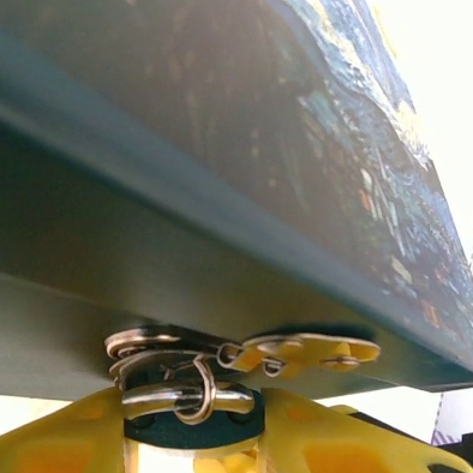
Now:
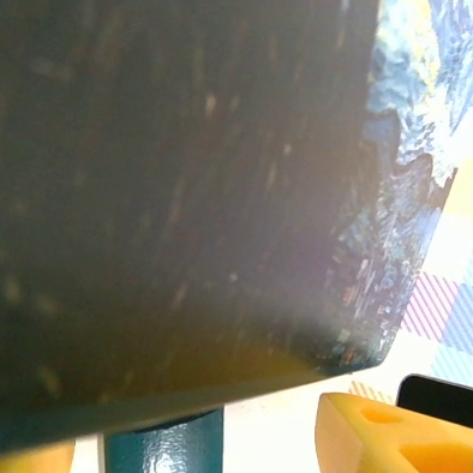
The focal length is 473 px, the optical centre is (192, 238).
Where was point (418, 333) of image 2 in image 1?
out of view
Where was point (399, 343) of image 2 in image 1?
out of view
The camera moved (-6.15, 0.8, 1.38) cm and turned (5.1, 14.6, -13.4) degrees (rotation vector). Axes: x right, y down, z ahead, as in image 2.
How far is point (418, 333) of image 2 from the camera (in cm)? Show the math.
Match in image 1: out of view, so can't triangulate
Estimated depth ≈ 63.2 cm
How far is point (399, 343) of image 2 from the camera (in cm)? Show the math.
Match in image 1: out of view, so can't triangulate
Estimated depth ≈ 63.8 cm
